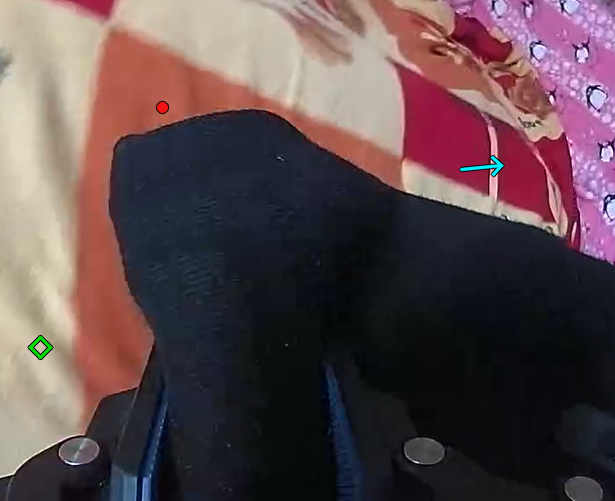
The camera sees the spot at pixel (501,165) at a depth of 51.9 centimetres.
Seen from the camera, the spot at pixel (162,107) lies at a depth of 28.9 centimetres.
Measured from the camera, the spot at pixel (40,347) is 18.6 centimetres away.
